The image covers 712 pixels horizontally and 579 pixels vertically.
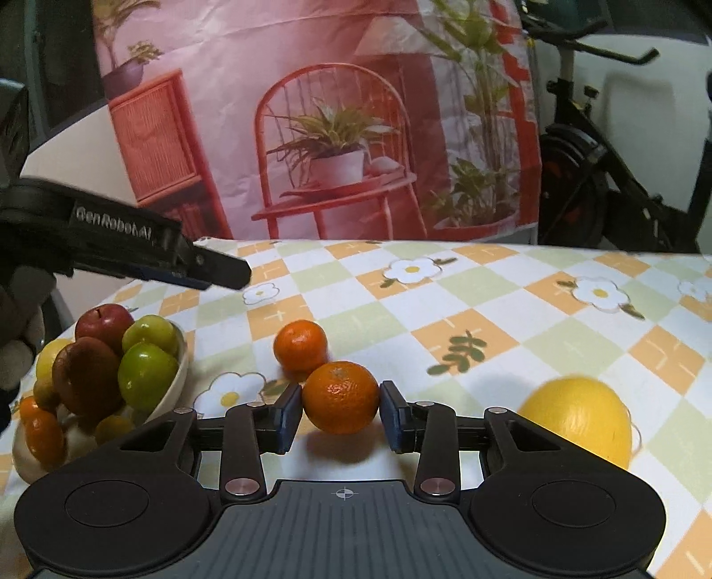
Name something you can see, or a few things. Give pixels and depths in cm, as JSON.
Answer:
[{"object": "pink printed backdrop", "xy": [310, 110], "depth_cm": 71.2}, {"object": "black exercise bike", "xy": [591, 177], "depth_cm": 79.4}, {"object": "brown fruit", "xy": [86, 374], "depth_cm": 18.4}, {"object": "smaller orange mandarin", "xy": [300, 345], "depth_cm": 21.1}, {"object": "red apple", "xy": [103, 322], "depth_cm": 23.4}, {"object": "cream ceramic bowl", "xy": [179, 383], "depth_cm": 19.9}]

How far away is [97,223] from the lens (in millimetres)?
99

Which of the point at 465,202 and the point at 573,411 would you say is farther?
the point at 465,202

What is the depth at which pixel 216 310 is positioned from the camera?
1.079 ft

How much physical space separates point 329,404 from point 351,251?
276mm

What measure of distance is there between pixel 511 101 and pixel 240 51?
2.675 ft

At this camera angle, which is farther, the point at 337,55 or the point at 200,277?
the point at 337,55

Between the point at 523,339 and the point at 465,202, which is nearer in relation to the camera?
the point at 523,339

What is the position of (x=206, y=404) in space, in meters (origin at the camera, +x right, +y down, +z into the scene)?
(-0.094, 0.065, 0.212)

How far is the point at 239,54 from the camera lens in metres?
0.591

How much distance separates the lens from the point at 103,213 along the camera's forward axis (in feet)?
0.327

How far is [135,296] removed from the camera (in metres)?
0.422

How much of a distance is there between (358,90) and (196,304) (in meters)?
0.694

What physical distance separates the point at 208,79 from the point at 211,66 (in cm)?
3.5

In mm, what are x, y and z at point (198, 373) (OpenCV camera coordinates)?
(-113, 49, 244)

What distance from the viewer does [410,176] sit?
2.835ft

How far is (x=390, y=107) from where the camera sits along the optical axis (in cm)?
75.3

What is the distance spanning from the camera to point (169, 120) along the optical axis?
0.622 meters
